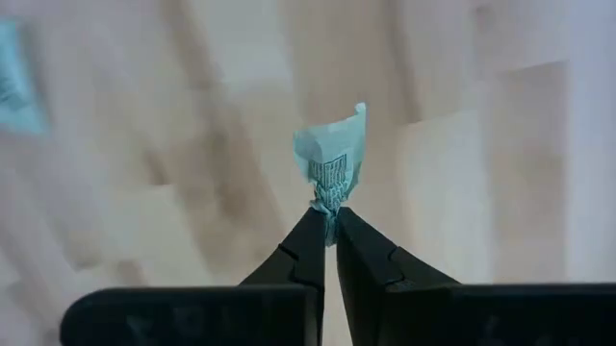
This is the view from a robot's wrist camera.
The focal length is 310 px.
**I want to know how far the point at 142,16 is from the camera. I need it in inches.**
about 6.2 inches

**dist the point at 206,253 to the point at 295,115? I need it in inches.**
about 4.1 inches

**How far from the point at 599,190 is the point at 142,16? I need it in inches.**
about 10.3 inches

**From where this photo was taken, how far away is the point at 206,253? I need it in inches.**
about 7.8 inches

**What's the z-distance of the point at 612,177 from the camera? I need it in inches.**
about 6.7 inches

